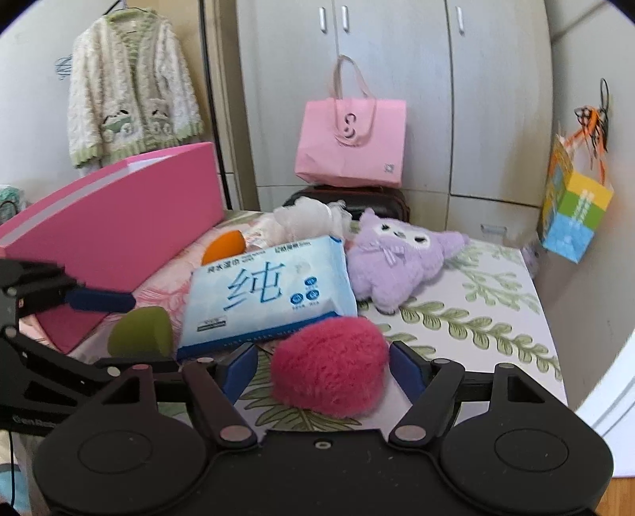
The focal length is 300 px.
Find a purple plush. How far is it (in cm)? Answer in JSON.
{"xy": [397, 257], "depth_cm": 21.4}
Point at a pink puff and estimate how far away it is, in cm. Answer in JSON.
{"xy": [330, 365], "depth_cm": 13.2}
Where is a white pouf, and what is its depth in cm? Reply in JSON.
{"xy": [310, 218], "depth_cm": 25.6}
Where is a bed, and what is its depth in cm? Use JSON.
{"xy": [496, 318], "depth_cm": 19.9}
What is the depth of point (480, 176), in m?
0.805
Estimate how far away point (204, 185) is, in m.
0.337
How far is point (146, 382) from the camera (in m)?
0.073
